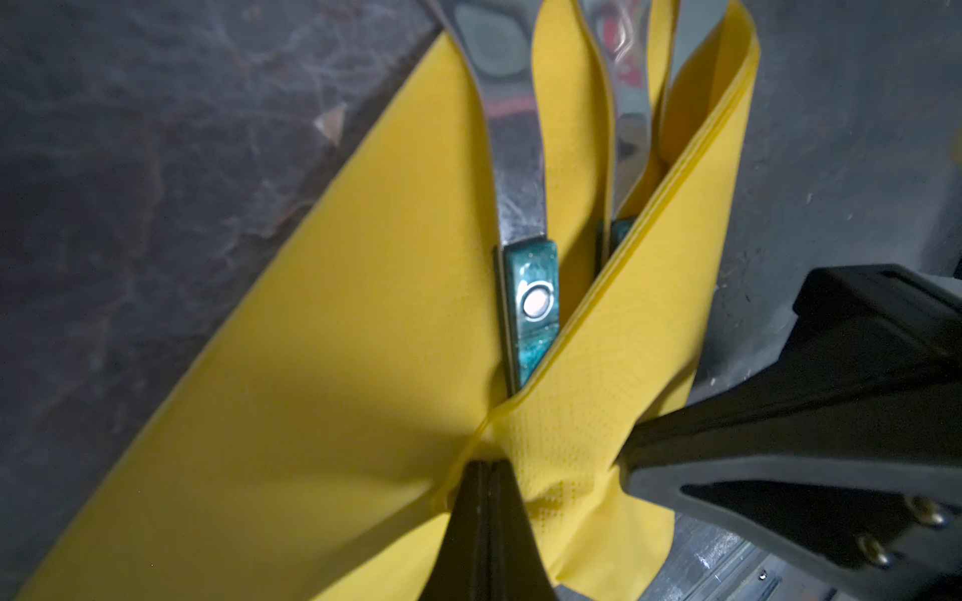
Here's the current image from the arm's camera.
Relative to the jaws, the side-to-side position of the teal handle at pixel column 529, row 259 is one centimetre to the right.
To point right at the teal handle at pixel column 529, row 259, the image-frame shift for the gripper is up.
The camera is separated from the teal handle at pixel column 529, row 259 by seven centimetres.
